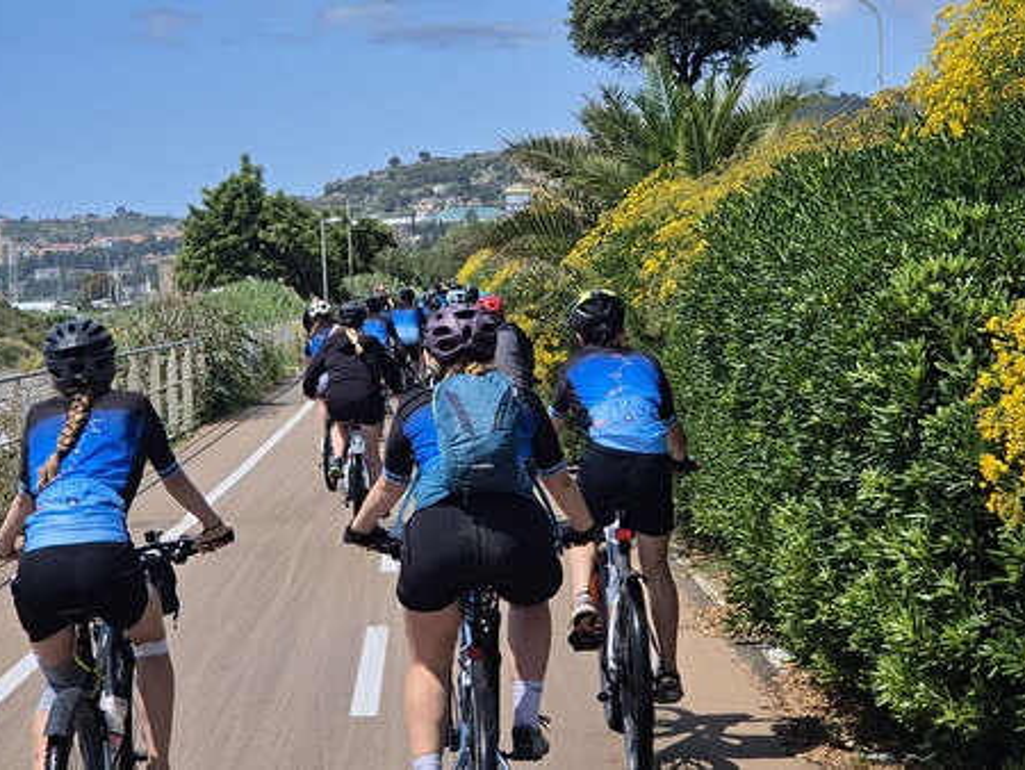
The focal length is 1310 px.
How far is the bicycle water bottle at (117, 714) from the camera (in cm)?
458.2
